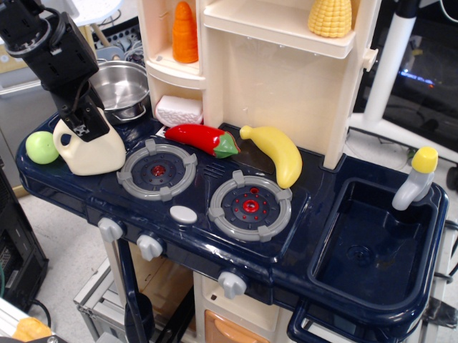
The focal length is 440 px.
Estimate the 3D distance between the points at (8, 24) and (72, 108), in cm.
7.6
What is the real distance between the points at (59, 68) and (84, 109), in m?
0.039
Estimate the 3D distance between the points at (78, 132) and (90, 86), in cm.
7.1
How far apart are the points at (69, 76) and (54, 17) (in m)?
0.047
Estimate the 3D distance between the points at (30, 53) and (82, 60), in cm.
4.0
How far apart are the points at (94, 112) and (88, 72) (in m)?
0.035
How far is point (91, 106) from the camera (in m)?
0.381
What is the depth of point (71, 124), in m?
0.385
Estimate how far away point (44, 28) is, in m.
0.345
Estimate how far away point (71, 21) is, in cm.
35.5
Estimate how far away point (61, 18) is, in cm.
35.1
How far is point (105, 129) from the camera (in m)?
0.408
